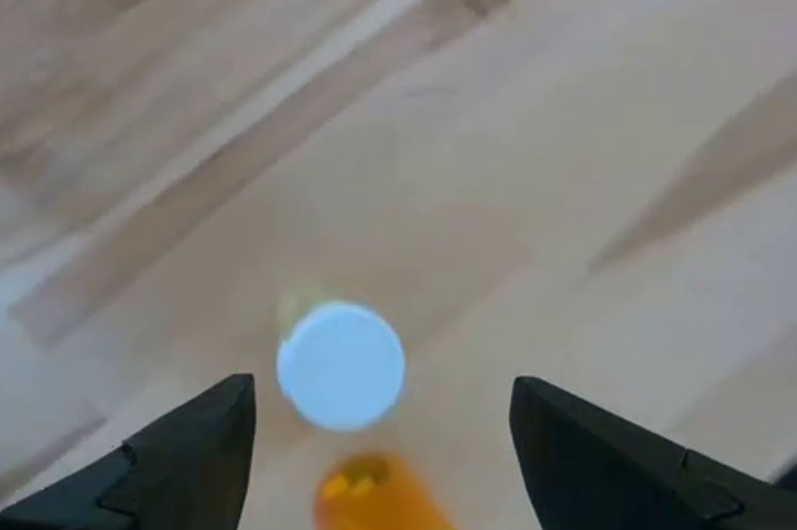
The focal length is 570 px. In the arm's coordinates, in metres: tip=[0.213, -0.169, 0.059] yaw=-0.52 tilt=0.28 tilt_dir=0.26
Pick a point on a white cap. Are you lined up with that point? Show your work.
White cap: at (341, 355)
Going straight down, the gripper lands at: (367, 372)
Offset right in the image: about -0.006 m
Offset up in the image: about 0.005 m
Image right, in the arm's axes = (cos(yaw), sin(yaw)) = (cos(-0.52), sin(-0.52)) = (0.868, -0.497)
Image up, in the arm's axes = (-sin(yaw), cos(yaw)) = (0.497, 0.868)
Move = offset right * image right + offset up * image up = -0.006 * (0.868, -0.497) + 0.005 * (0.497, 0.868) = (-0.003, 0.007) m
New position = tip + move = (0.213, -0.169) + (-0.003, 0.007) = (0.210, -0.162) m
Distance to move = sqrt((-0.003)^2 + 0.007^2) = 0.008 m
Lined up (within 0.02 m)? 0.008 < 0.02, so yes
